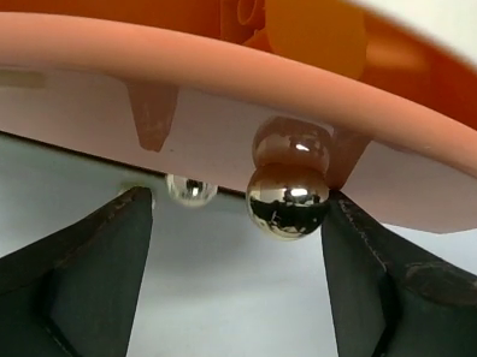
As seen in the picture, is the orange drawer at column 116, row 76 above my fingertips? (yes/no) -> yes
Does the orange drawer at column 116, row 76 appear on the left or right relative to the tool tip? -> left
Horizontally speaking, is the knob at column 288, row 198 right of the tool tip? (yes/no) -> yes
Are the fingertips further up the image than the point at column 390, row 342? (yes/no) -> yes
